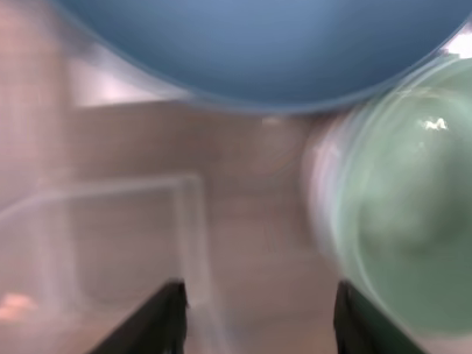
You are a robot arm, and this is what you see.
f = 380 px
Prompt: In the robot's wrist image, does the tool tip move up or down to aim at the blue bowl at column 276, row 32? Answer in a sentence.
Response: In the wrist camera frame, the gripper points at the blue bowl by going up.

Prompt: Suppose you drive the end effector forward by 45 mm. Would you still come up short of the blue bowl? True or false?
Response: true

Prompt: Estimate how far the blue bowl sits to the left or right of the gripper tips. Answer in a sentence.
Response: Relative to the jaws, the side-to-side position of the blue bowl is 7 mm to the right.

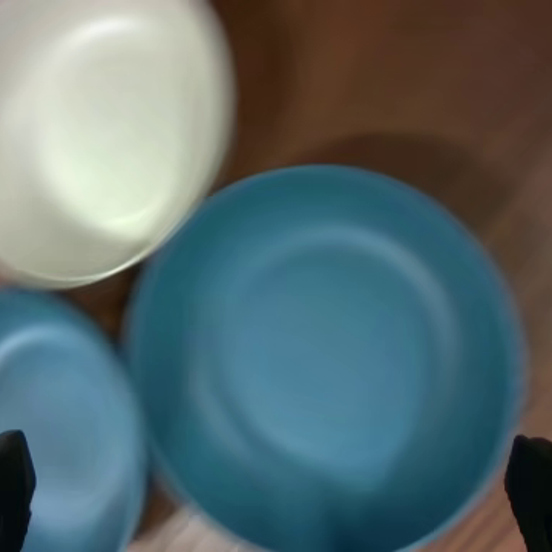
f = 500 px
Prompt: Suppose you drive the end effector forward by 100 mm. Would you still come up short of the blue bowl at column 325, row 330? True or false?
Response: true

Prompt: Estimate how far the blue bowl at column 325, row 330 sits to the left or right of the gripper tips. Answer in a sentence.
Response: Relative to the jaws, the side-to-side position of the blue bowl at column 325, row 330 is 25 mm to the right.

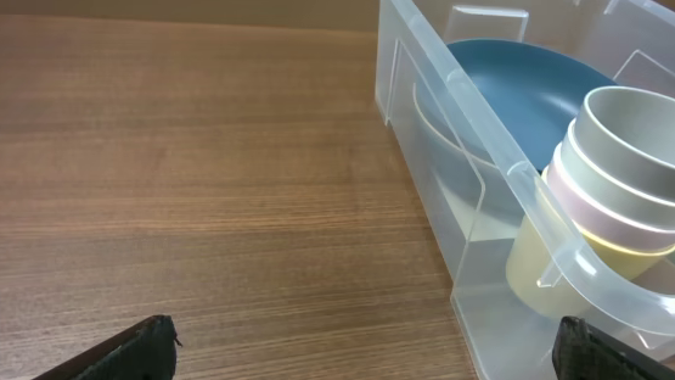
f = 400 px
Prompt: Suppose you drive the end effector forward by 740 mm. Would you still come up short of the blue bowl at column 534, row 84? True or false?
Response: false

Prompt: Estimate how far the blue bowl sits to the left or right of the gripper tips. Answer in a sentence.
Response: Relative to the jaws, the side-to-side position of the blue bowl is 173 mm to the right.

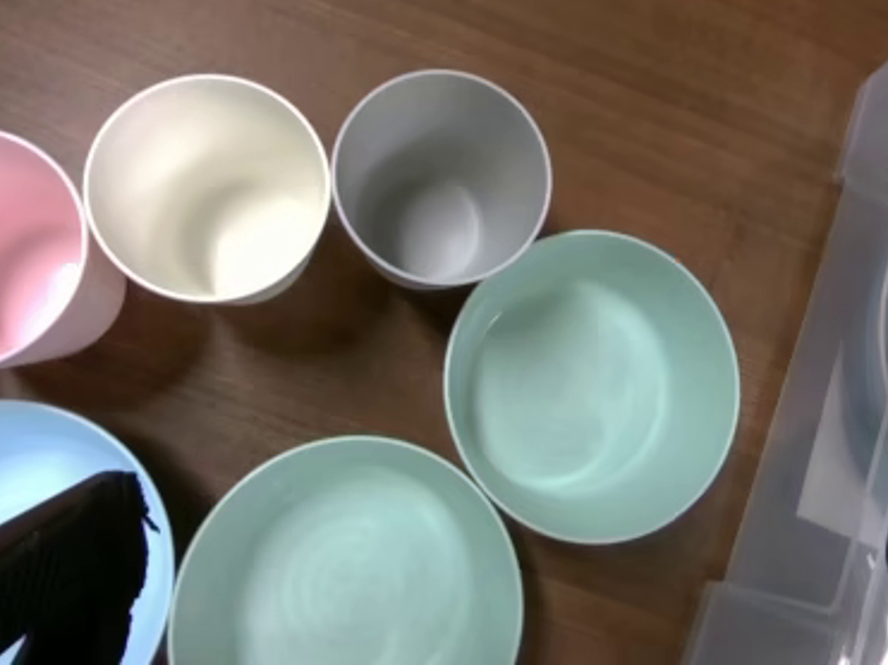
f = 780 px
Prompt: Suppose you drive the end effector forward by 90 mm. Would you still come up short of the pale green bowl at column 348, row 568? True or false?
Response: true

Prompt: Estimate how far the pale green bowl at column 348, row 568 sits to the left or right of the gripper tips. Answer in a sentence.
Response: Relative to the jaws, the side-to-side position of the pale green bowl at column 348, row 568 is 69 mm to the left.

